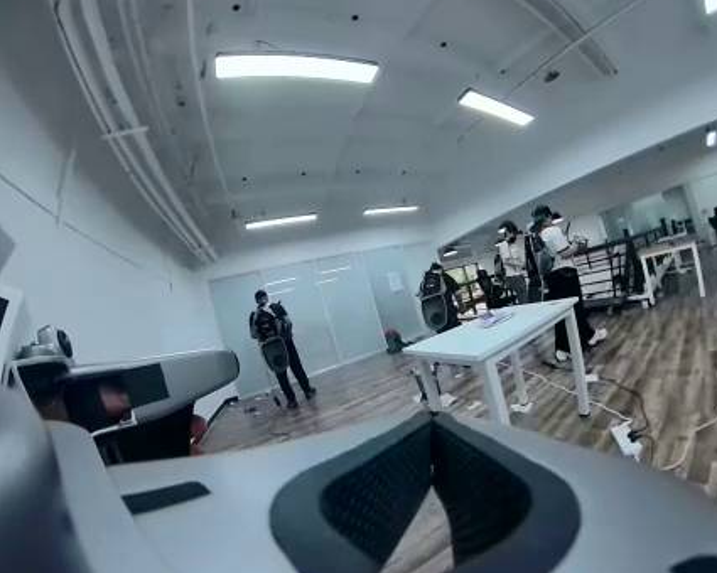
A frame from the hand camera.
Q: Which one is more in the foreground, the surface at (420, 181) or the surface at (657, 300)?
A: the surface at (657, 300)
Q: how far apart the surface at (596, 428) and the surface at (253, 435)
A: approximately 10.1 feet
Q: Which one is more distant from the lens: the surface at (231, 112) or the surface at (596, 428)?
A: the surface at (231, 112)
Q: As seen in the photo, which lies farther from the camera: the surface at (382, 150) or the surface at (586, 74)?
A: the surface at (382, 150)
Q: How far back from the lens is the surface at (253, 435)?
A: approximately 8.5 feet
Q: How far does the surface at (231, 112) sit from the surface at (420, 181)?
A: approximately 12.7 feet
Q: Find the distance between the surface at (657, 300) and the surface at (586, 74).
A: approximately 11.0 feet
